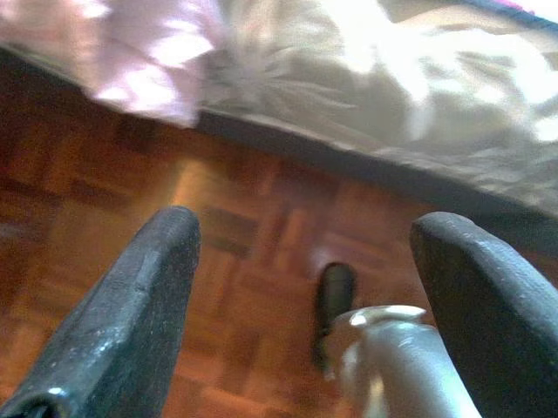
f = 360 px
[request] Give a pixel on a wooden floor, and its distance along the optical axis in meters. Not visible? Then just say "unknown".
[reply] (236, 279), 0.70 m
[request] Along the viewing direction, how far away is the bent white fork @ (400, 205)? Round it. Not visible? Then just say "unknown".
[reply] unknown
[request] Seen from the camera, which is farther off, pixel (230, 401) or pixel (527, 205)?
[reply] Pixel (230, 401)
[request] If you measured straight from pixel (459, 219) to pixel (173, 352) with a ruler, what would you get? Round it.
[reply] 0.08 m
